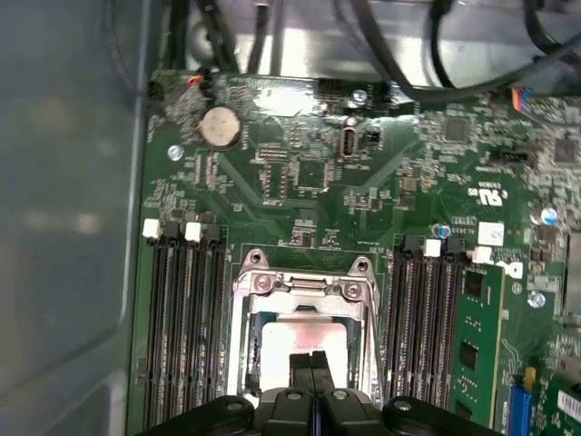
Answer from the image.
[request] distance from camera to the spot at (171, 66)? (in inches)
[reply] Roughly 8.0 inches.
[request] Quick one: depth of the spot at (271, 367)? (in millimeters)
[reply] Its depth is about 180 millimeters.
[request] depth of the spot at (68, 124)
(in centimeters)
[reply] It's roughly 13.0 centimeters from the lens.
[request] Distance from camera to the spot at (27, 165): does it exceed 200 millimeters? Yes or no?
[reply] No.
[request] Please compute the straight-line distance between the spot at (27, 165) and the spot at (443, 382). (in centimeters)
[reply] They're about 20.4 centimeters apart.
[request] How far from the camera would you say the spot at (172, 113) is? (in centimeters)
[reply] Around 19.0 centimeters.
